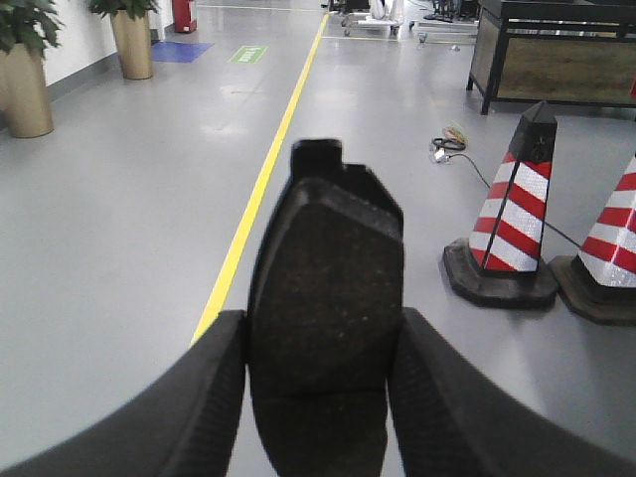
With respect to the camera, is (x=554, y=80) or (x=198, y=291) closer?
(x=198, y=291)

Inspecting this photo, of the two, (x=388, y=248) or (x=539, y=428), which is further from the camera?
(x=388, y=248)

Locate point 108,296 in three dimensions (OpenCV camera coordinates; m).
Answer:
(-0.736, 0.261, 1.731)

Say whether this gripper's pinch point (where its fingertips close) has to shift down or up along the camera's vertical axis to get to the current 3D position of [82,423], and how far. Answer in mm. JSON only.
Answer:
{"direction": "down", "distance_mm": 500}

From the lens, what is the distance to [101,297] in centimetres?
172.6

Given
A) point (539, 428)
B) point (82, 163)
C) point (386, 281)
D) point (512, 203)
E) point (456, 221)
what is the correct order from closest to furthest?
point (539, 428) < point (386, 281) < point (512, 203) < point (456, 221) < point (82, 163)

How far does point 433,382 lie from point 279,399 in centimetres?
4.8

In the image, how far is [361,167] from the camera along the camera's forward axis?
0.402 feet

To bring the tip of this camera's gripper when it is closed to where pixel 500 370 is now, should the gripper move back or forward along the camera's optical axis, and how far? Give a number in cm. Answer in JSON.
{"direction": "forward", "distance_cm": 130.0}

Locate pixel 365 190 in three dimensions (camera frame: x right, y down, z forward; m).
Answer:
(0.012, -0.008, 0.122)

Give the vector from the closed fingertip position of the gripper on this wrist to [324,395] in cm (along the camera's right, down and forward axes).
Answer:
(0.2, 1.3, 0.2)

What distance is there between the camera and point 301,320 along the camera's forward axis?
0.115 metres

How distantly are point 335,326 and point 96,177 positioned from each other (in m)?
2.676

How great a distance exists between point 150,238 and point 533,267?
4.867 feet

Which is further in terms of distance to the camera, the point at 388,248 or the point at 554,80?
the point at 554,80

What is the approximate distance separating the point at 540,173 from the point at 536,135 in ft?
0.417

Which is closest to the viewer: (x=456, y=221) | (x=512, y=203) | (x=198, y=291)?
(x=512, y=203)

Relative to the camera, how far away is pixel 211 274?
1.841m

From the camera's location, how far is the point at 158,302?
170.6 centimetres

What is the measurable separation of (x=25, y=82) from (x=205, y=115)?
1.042 metres

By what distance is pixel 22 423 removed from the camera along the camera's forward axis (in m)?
1.288

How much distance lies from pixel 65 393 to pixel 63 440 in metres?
0.170

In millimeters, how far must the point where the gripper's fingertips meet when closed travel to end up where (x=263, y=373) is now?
15

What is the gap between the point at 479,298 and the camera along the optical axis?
1625mm

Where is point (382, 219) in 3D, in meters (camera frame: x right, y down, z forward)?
(0.015, -0.001, 0.118)

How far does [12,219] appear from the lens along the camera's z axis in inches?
85.44

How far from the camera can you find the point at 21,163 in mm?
2655
